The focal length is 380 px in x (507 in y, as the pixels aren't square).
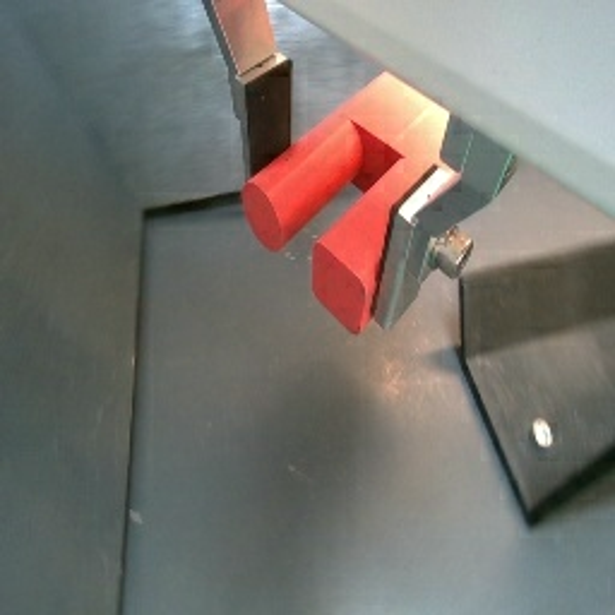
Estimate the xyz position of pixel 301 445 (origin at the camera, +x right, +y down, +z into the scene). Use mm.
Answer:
(1, 59, 217)

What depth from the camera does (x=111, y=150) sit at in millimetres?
287

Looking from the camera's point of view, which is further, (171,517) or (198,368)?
(198,368)

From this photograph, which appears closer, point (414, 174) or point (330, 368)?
point (414, 174)

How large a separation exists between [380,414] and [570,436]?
107 mm

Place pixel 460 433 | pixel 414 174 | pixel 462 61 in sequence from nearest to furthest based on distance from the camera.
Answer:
pixel 462 61, pixel 414 174, pixel 460 433

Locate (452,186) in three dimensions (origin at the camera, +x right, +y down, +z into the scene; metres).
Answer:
(0.043, -0.026, 0.104)

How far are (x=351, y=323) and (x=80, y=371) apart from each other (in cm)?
15.3

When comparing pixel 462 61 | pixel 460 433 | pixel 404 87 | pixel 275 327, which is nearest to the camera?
pixel 462 61

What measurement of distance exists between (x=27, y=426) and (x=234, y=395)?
0.342 feet

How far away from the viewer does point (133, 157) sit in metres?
0.290

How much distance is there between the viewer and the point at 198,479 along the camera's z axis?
20.8cm

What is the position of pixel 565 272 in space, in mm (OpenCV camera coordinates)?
(170, -18, 239)

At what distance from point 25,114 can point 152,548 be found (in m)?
0.219

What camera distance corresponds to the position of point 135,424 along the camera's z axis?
0.223 m

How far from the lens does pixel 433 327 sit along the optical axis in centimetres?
25.6

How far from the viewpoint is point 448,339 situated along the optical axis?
0.252 m

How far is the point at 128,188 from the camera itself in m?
0.292

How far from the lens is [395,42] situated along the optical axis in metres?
0.069

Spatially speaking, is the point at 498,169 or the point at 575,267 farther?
the point at 575,267

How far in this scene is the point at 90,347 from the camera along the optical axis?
0.213 m

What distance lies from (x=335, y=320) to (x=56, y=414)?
0.166 m

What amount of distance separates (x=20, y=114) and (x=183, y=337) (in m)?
0.148
